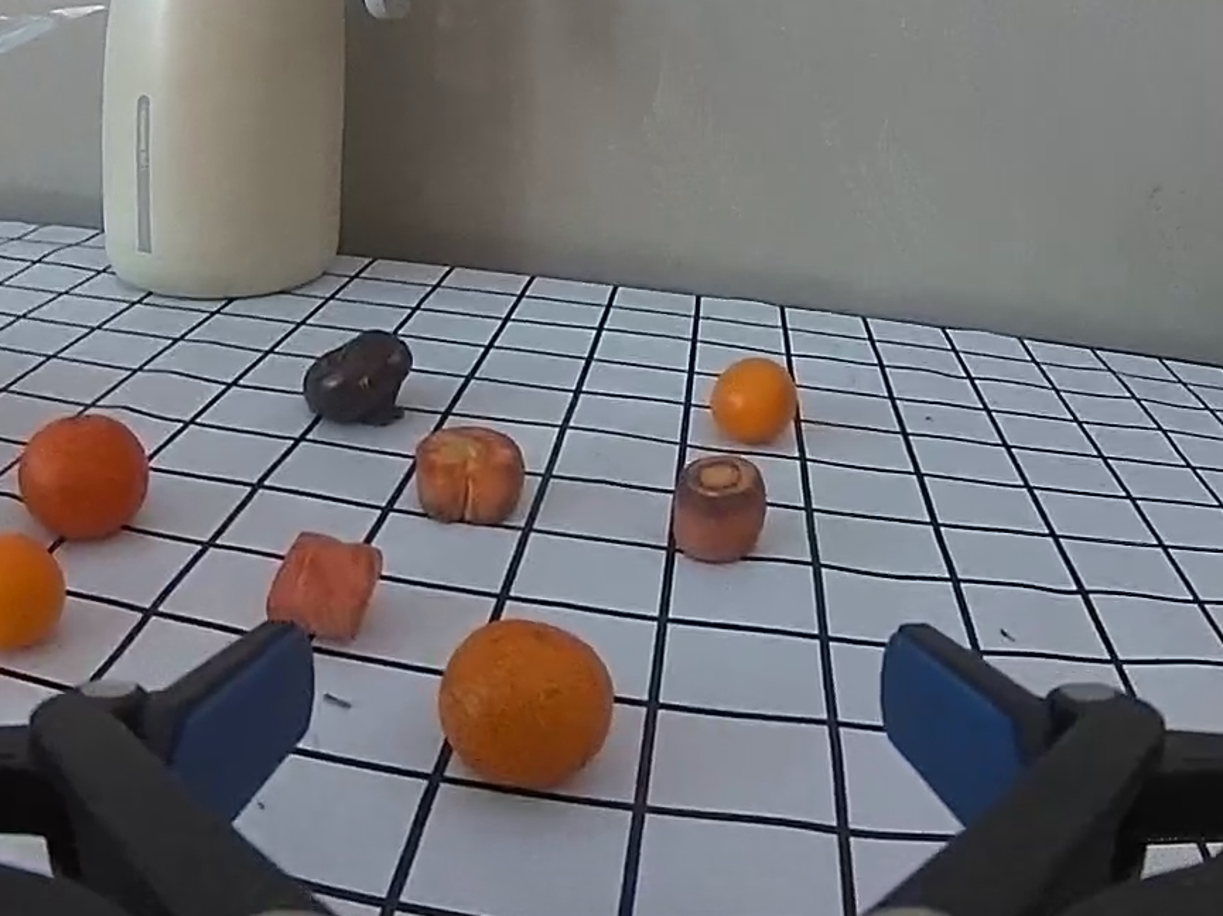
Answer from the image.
Exceeds 9 centimetres in width: the small brown fruit located at (467, 471)? Yes or no?
=> No.
Find the true width of the small orange fruit located at (522, 687). A rough figure will do.
=> About 4 centimetres.
Depth reading at the cream thermos jug located at (222, 62)? A rough figure will do.
=> Looks like 47 centimetres.
In this picture, how far from the camera is the small orange fruit located at (522, 687)? A rough figure will do.
=> Close to 22 centimetres.
